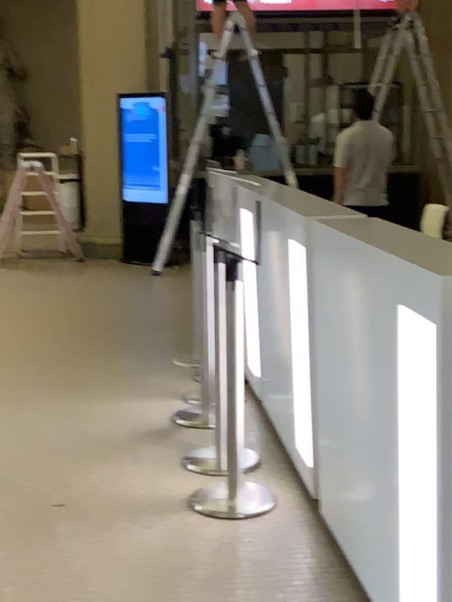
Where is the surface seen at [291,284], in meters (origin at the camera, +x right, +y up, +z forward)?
(0.26, 0.07, 3.92)

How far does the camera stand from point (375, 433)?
110 inches

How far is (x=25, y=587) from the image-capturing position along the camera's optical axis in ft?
10.6

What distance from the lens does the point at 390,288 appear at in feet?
8.36

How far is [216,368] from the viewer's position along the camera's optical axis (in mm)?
4277

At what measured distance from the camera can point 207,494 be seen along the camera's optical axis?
158 inches

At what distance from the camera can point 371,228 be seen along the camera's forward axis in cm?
290

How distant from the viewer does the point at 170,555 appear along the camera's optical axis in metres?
3.47

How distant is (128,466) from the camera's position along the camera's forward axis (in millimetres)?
4326

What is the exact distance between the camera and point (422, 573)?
2.46m

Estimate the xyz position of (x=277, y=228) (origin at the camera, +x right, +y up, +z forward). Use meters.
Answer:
(0.21, 0.30, 4.07)
